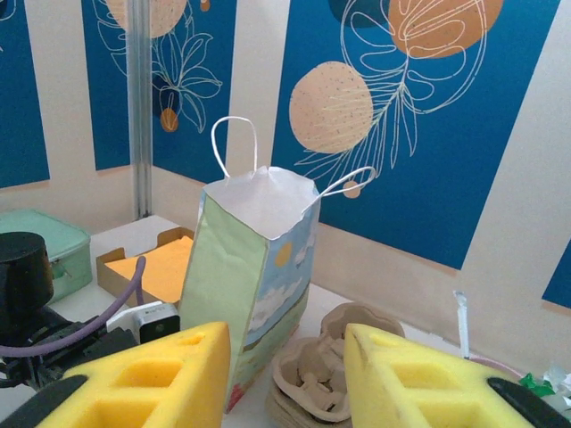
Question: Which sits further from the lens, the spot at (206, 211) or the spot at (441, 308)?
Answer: spot at (441, 308)

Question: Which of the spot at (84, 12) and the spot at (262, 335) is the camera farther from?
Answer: spot at (84, 12)

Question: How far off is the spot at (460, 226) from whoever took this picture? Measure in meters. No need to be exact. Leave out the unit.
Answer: 0.60

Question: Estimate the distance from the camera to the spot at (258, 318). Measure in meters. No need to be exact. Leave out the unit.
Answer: 0.39

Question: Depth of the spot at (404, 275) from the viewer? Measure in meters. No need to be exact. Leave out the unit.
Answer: 0.68

